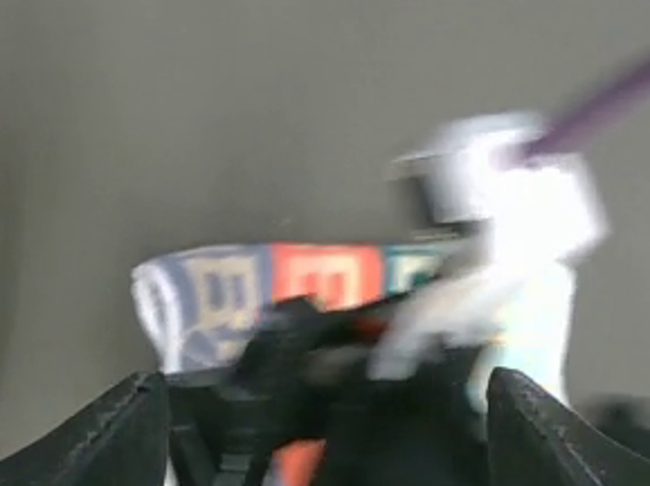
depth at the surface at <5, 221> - 398mm
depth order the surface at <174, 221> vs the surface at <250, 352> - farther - The surface at <174, 221>
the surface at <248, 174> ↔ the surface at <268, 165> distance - 13mm
